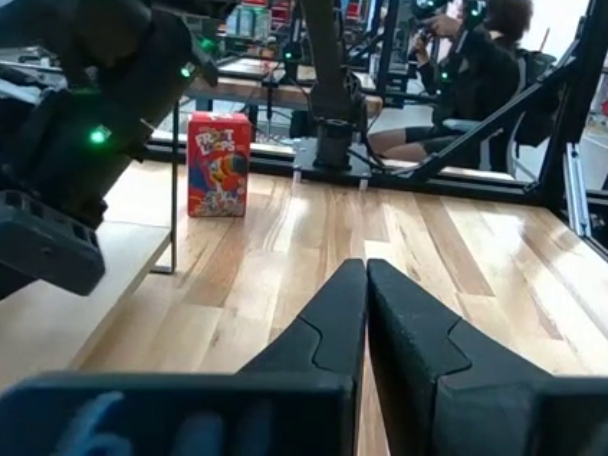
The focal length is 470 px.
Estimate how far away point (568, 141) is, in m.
0.740
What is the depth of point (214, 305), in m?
0.412
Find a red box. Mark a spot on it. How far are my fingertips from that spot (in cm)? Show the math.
Where the fingertips would meet: pixel (370, 282), depth ≈ 11.0 cm
Red box: pixel (217, 131), depth ≈ 54.7 cm
Forward = object depth - fingertip depth = 54.7 - 11.0 = 43.7 cm
Right of the fingertips ≈ -13.9 cm
Down from the fingertips ≈ -10.0 cm
Straight-line distance = √(forward² + right² + down²) = √(43.7² + (-13.9)² + (-10.0)²) = 46.9 cm
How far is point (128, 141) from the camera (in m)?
0.260
